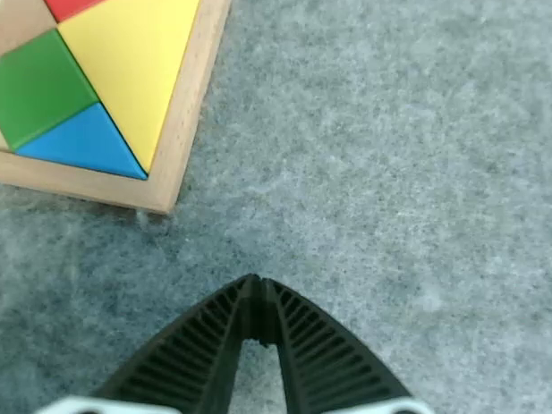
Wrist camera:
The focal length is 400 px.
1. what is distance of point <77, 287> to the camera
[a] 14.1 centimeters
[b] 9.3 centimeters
[a]
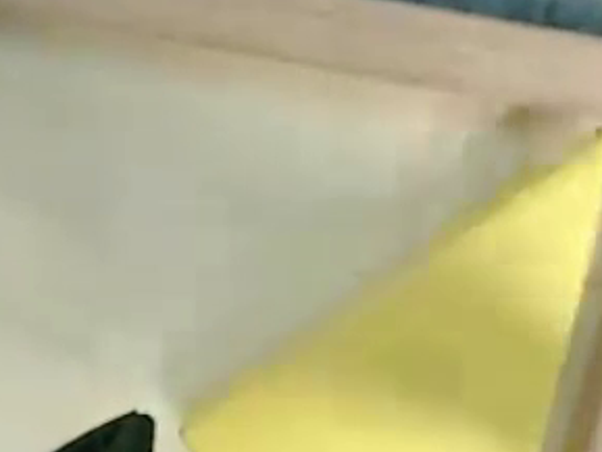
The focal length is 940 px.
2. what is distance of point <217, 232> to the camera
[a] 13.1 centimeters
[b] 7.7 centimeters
[a]
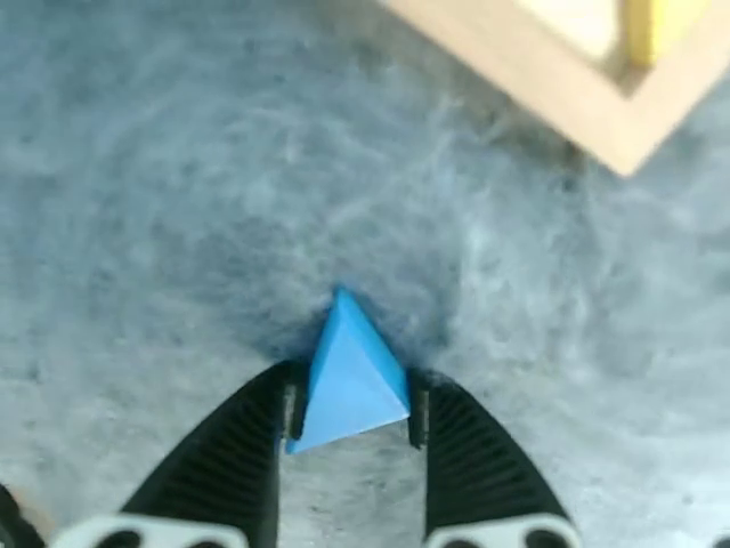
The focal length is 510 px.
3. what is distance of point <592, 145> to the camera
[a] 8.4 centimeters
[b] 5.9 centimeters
[a]
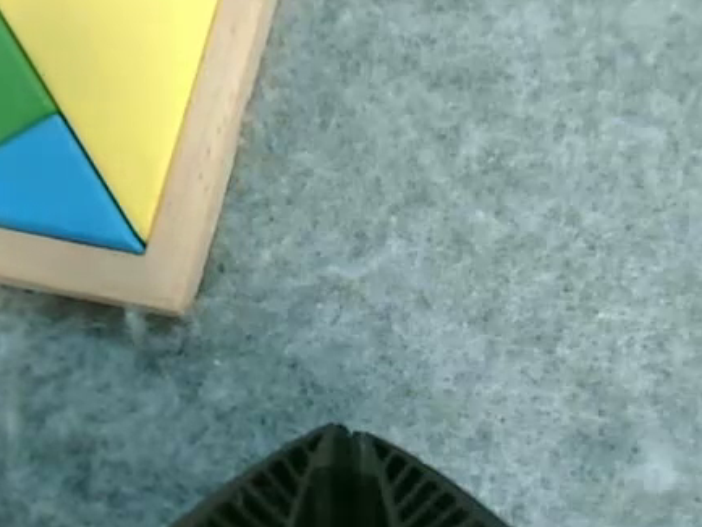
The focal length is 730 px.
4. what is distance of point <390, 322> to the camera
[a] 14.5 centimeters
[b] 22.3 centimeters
[a]
